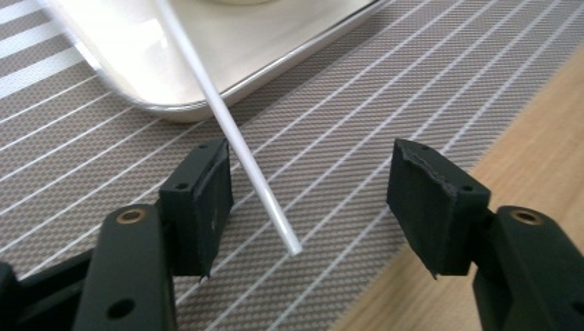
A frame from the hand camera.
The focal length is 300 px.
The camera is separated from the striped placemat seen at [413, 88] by 141 mm.
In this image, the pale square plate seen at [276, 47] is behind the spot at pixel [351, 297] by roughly 44 mm.
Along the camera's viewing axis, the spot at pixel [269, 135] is 124 mm out.
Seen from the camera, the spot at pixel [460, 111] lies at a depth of 137 mm.
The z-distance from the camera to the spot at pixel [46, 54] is 136 mm.
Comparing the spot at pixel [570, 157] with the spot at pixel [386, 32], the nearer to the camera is the spot at pixel [570, 157].
